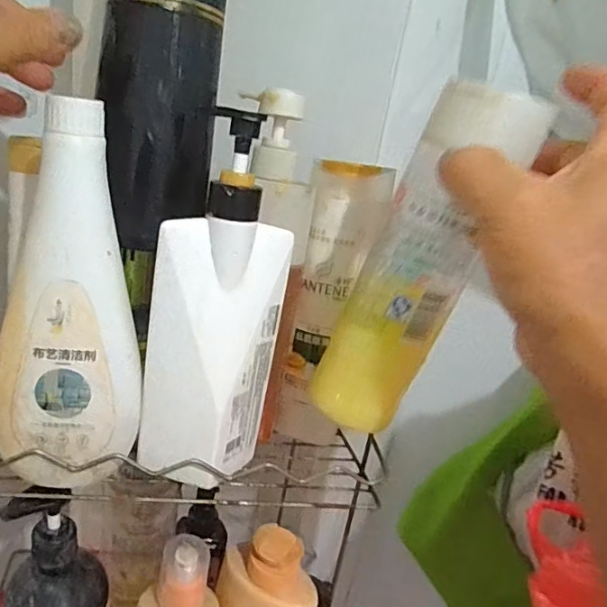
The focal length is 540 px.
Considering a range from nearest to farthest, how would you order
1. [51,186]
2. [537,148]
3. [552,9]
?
[51,186] → [537,148] → [552,9]

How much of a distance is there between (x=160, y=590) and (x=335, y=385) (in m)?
0.19

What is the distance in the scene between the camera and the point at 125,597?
417 millimetres

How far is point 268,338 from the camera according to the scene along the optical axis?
0.34 m

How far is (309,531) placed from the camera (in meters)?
0.57

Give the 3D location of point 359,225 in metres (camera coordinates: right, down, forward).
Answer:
(0.037, -0.054, 0.385)

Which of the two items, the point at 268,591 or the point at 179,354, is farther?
the point at 268,591

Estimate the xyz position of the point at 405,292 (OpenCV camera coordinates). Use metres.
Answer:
(0.055, -0.006, 0.312)

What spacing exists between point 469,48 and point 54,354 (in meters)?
0.49

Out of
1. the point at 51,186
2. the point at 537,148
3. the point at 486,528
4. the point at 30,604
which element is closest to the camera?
the point at 51,186

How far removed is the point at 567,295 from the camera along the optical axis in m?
0.23

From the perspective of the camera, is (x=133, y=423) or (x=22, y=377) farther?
(x=133, y=423)

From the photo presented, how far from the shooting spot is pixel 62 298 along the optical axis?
0.28 meters

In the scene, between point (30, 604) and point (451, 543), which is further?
point (451, 543)

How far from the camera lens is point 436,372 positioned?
75.3 cm

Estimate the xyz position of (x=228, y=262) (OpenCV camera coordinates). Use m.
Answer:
(-0.044, -0.024, 0.307)

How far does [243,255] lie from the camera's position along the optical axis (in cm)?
31.1

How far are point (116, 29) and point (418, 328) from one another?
25.1 centimetres

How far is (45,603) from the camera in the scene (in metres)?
0.34

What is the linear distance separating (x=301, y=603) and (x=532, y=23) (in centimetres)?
49.4

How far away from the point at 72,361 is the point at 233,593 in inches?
8.63

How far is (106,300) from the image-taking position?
0.29 m

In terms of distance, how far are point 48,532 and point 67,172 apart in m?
0.24
